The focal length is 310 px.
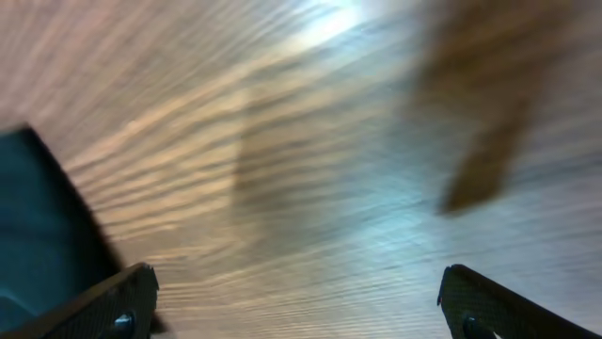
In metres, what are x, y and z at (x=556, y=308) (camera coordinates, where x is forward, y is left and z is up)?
(0.113, -0.096, -0.052)

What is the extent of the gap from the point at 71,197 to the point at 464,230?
20.1 cm

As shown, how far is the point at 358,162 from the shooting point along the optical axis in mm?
109

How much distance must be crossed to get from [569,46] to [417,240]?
75 mm

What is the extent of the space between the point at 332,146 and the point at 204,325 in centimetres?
15.9

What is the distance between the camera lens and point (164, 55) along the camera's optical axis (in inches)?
4.44

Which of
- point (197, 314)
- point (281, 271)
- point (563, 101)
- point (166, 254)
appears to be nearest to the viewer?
point (563, 101)

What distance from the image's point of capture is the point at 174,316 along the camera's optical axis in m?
0.206

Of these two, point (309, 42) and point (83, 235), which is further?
point (83, 235)

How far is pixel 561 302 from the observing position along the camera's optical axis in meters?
0.111

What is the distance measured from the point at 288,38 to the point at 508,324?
0.095 m

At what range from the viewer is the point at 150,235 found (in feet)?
0.556

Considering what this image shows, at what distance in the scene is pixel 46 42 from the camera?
0.127 m

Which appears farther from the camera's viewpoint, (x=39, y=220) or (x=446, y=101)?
(x=39, y=220)

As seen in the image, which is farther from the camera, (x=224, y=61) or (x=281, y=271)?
(x=281, y=271)

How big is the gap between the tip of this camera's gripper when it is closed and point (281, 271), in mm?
58

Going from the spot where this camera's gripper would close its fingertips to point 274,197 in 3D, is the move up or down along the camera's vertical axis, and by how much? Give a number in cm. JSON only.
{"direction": "up", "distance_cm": 2.3}

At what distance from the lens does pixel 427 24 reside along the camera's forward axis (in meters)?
0.083

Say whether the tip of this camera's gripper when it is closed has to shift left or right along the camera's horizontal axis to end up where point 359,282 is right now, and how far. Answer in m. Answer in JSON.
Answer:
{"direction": "right", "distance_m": 0.028}

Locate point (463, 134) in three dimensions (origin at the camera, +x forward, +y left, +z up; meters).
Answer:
(0.094, -0.051, 0.010)

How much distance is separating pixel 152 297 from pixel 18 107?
132mm

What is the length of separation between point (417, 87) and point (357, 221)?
0.056 metres

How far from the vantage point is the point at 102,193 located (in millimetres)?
164

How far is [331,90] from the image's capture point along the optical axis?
0.100m

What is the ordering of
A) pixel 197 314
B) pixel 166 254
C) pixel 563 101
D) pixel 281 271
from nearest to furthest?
pixel 563 101, pixel 281 271, pixel 166 254, pixel 197 314

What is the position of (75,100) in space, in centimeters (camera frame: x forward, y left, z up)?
(13.8, 10.1, 3.1)

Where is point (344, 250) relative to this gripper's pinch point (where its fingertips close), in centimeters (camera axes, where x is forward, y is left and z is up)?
(3.6, -2.0, 0.0)
